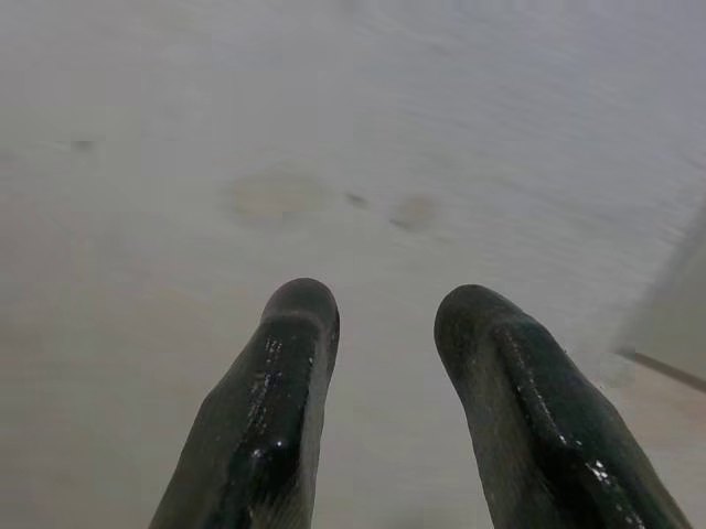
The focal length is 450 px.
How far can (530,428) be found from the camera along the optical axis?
0.06 meters

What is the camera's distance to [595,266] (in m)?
0.26

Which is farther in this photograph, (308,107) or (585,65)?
(308,107)

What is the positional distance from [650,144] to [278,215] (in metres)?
0.23

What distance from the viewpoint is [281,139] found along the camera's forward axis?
0.31 meters

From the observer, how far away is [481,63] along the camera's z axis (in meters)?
0.25

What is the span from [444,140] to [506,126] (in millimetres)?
37

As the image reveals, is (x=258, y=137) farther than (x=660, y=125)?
Yes

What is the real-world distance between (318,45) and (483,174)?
13.1 centimetres

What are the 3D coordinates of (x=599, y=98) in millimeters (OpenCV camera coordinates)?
(130, -91, 241)

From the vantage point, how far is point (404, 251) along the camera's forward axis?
0.984 feet

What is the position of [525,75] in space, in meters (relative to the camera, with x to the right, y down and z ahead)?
(0.093, -0.106, 0.249)

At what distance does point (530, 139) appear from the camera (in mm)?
257

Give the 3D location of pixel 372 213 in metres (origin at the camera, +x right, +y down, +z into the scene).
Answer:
(0.009, -0.035, 0.300)

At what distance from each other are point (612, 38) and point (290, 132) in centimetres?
19.3

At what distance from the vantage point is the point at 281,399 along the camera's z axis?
6.0cm

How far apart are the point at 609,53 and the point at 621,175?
65 millimetres

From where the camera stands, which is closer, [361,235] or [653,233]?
[653,233]

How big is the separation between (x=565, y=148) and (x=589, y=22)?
64 millimetres

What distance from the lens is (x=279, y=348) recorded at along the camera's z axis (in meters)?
0.07

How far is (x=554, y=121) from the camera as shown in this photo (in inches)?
9.88

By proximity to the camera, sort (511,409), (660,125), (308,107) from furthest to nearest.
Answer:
(308,107), (660,125), (511,409)

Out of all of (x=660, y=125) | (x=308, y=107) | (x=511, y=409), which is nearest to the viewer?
(x=511, y=409)
